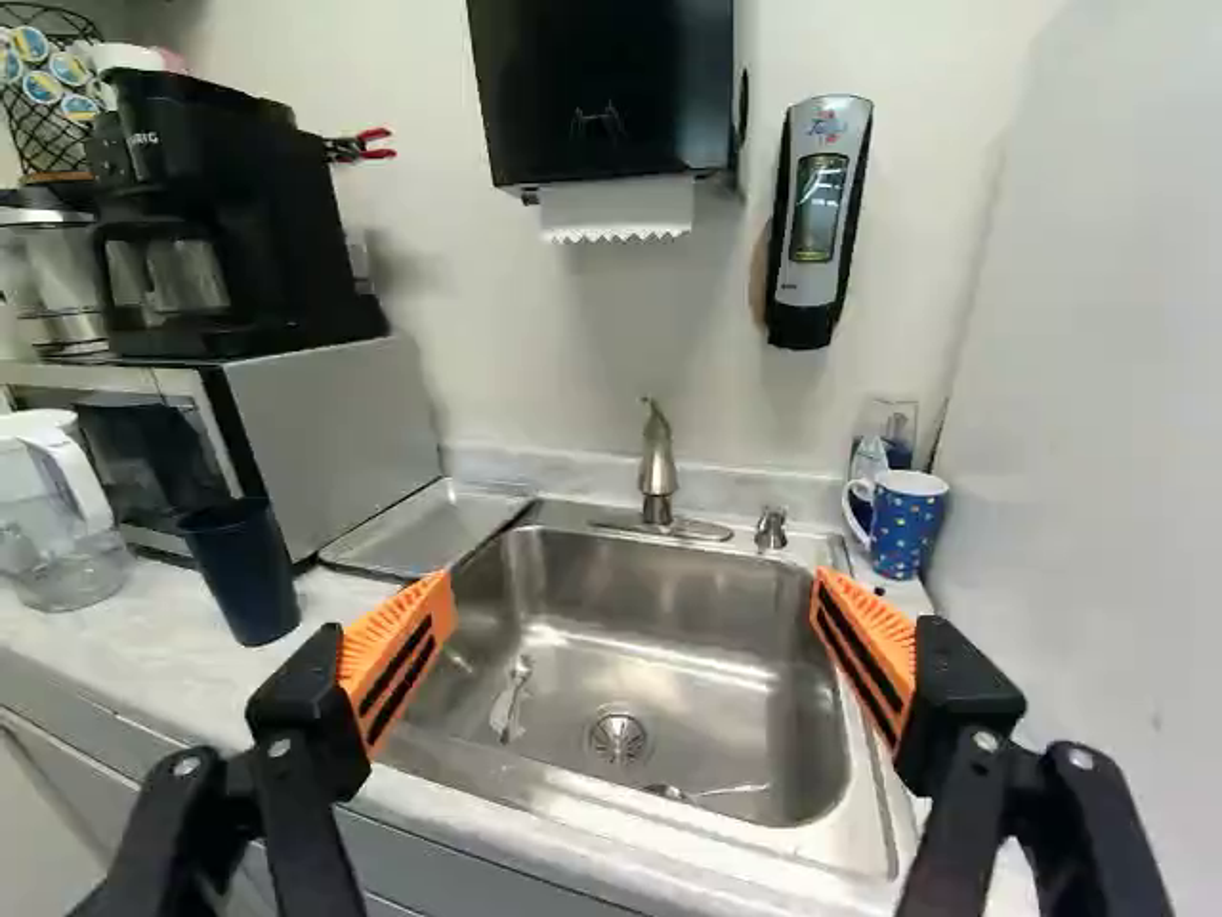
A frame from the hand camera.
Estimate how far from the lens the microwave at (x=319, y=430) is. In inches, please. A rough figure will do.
roughly 27 inches
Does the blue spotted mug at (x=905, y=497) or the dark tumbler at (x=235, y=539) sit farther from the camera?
the blue spotted mug
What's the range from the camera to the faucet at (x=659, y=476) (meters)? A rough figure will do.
roughly 0.74 meters
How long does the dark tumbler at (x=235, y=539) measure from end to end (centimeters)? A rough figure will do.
roughly 18 centimeters
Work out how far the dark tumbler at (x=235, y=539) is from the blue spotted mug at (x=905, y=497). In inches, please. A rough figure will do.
roughly 32 inches
